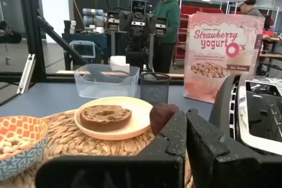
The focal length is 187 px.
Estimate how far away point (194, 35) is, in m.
0.571
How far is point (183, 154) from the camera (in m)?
0.061
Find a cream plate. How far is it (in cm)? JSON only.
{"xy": [137, 124], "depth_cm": 41.8}
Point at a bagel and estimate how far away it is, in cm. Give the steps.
Location: (103, 116)
Opposite edges: (80, 118), (130, 118)
Size in pixels = 130 - 80 = 50 px
True size ≈ 10.5 cm
Depth = focal length * true size / size in pixels = 187 * 10.5 / 50 = 39.3 cm
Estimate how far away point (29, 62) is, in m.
0.633
